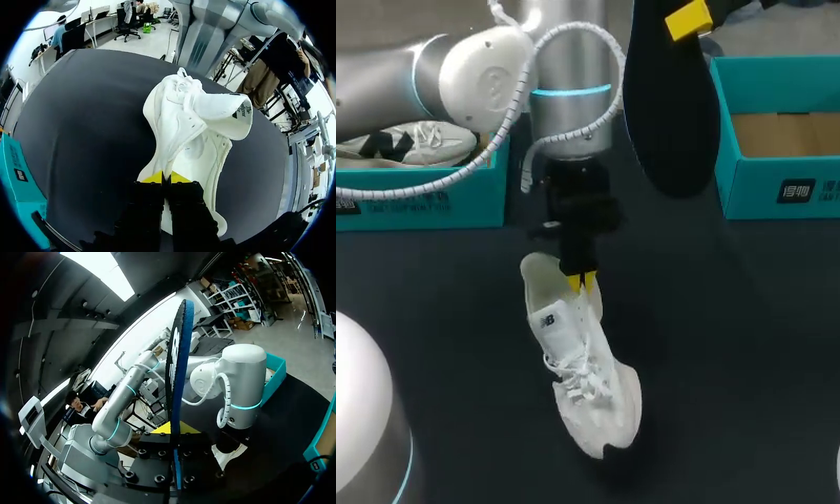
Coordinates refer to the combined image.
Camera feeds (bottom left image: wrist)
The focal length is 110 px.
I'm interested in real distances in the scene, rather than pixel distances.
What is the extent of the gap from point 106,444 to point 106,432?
128mm

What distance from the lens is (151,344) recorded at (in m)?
1.505

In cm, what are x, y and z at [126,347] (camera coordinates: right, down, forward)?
(-216.6, -146.1, 433.3)

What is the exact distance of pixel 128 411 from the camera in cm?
198.5

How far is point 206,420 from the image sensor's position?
2.328 ft

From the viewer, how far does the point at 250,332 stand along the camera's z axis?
247.3cm

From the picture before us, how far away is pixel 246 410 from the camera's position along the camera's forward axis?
7.59 inches

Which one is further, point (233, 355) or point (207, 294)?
point (207, 294)

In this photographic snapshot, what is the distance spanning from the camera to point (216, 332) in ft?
10.706

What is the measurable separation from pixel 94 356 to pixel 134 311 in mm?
2822

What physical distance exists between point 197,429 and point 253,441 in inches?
15.66

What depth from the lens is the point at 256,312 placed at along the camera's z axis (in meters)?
2.109

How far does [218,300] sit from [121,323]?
4.185m

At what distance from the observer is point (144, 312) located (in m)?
3.740

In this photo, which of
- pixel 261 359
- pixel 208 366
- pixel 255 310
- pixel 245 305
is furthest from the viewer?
pixel 245 305

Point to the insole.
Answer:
[175,384]

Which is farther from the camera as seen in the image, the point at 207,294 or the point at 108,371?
the point at 108,371

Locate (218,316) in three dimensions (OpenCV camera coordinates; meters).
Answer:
(1.357, -2.108, 2.955)
